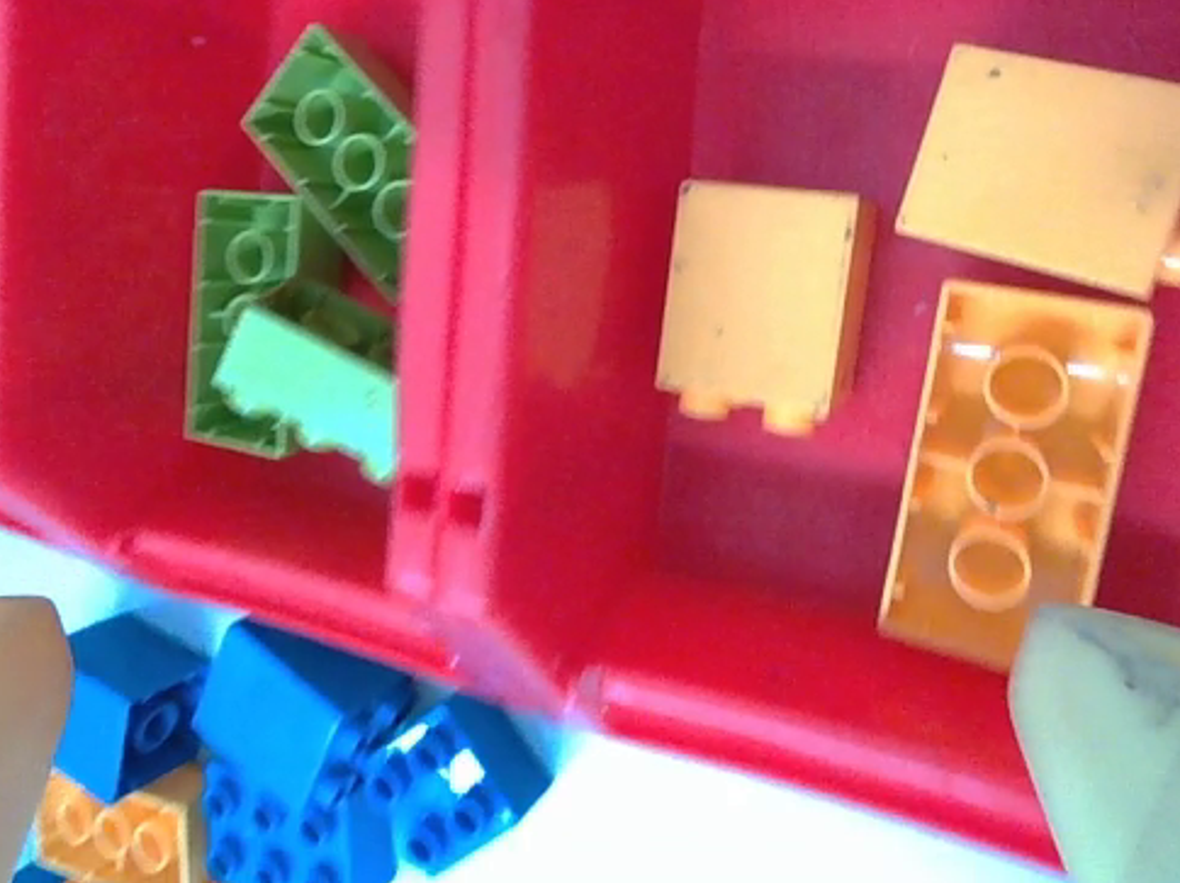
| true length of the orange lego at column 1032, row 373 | 0.064m |
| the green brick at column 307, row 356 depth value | 0.197m |
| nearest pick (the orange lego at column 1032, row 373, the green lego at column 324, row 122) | The orange lego |
